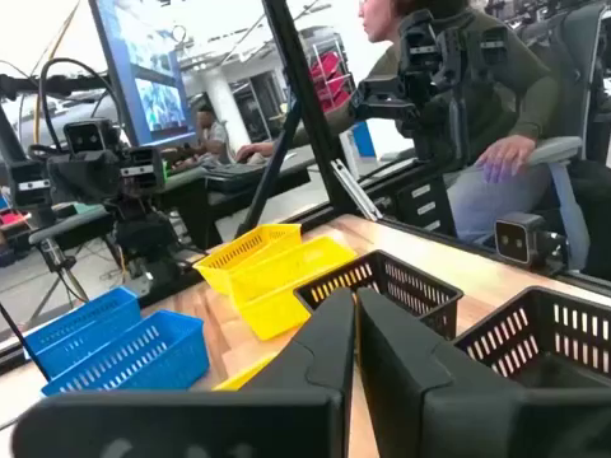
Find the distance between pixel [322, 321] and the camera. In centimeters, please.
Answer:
8.4 cm
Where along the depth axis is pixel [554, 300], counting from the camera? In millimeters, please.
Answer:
319 mm
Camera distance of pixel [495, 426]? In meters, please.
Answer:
0.038 m
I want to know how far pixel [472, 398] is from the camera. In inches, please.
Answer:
1.8 in
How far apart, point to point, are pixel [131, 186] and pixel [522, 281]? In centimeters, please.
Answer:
59.7 cm
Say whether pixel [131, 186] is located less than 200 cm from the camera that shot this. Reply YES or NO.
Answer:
YES
